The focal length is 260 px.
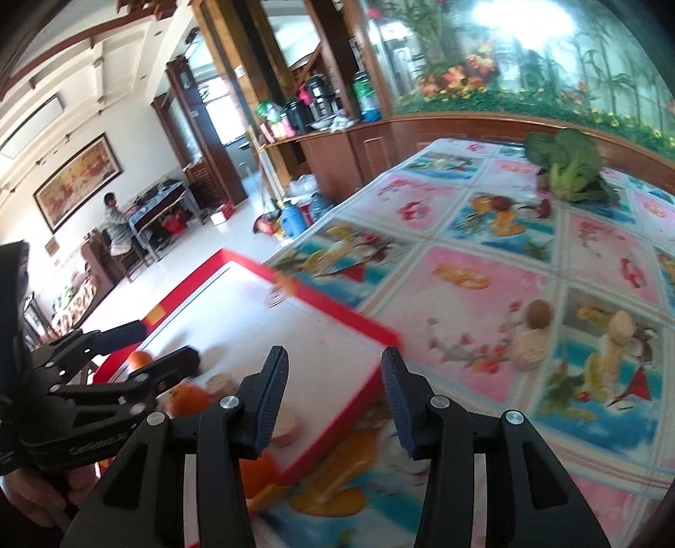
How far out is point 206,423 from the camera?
2.48 inches

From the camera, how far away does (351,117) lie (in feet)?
4.09

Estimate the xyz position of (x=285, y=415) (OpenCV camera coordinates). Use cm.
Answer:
(-3.0, 7.9, 14.1)

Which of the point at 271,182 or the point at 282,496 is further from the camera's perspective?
the point at 271,182

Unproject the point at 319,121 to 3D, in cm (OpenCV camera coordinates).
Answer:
(-9.1, -95.5, 130.2)

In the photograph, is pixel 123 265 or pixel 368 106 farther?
pixel 123 265

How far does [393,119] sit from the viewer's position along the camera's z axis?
1.13 metres

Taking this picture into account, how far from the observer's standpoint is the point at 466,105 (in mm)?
869

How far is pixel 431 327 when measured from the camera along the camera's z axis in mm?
187

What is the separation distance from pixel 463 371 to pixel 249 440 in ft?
0.47

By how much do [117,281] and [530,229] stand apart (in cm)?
442.0

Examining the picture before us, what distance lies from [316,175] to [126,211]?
3.03 metres

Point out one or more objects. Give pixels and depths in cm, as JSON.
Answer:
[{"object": "tablecloth", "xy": [473, 304], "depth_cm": 18.8}, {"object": "pale fruits", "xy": [532, 344], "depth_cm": 12.8}]

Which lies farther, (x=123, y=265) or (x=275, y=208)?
(x=123, y=265)

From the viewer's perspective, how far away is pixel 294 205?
1.64 m

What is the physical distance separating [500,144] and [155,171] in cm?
491.7

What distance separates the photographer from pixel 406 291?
0.22 metres

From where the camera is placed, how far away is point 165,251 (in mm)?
3020
